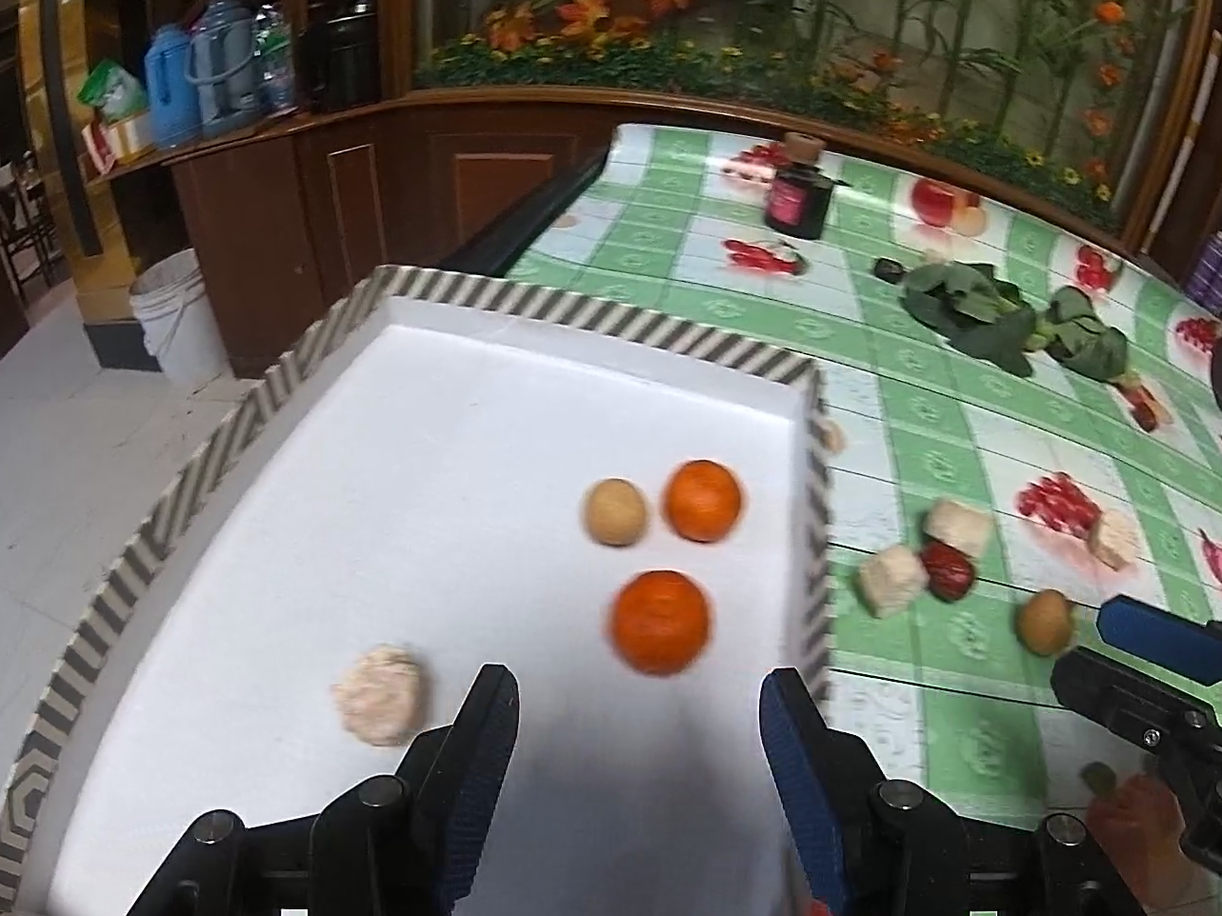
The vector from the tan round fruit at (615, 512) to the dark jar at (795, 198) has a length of 39cm.
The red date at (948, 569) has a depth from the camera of 22cm.
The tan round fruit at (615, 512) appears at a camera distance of 21cm.
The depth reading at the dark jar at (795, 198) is 43cm.
